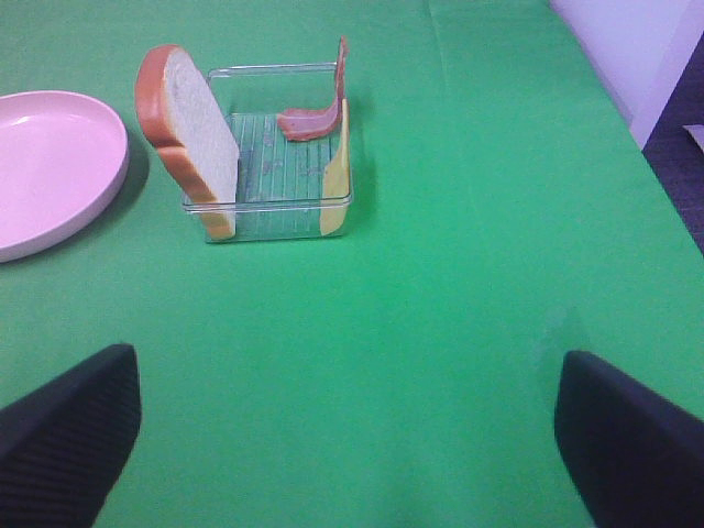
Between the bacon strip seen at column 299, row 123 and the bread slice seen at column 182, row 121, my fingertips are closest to the bread slice.
